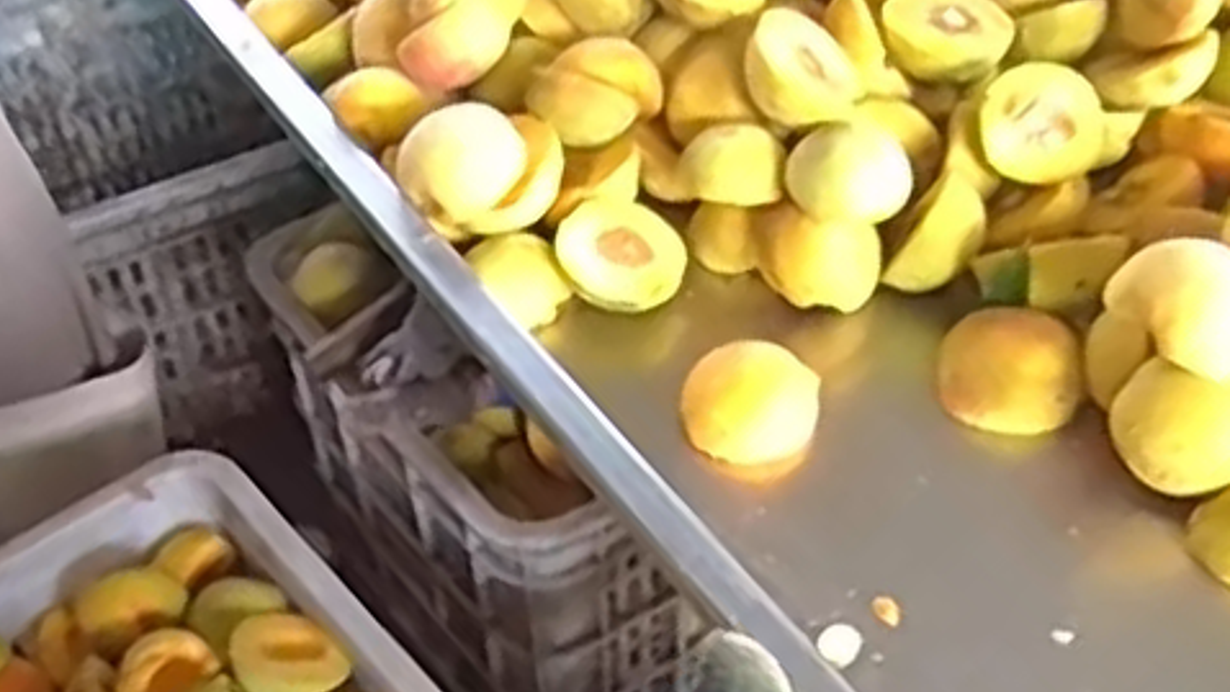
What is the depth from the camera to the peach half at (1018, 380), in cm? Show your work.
Edge pixels: (934, 375), (1083, 374)
Real size across the line of sight ~ 6.9 cm
Size in the image = sqrt((1083 - 934)**2 + (375 - 374)**2) = 149 px
Focal length ~ 1440 px
Depth = focal length * real size / size in the image = 1440 * 6.9 / 149 = 66.7 cm
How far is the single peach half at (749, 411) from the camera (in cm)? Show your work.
Edge pixels: (679, 403), (820, 403)
Real size across the line of sight ~ 6.5 cm
Size in the image = 820 - 679 = 141 px
Depth = focal length * real size / size in the image = 1440 * 6.5 / 141 = 66.4 cm
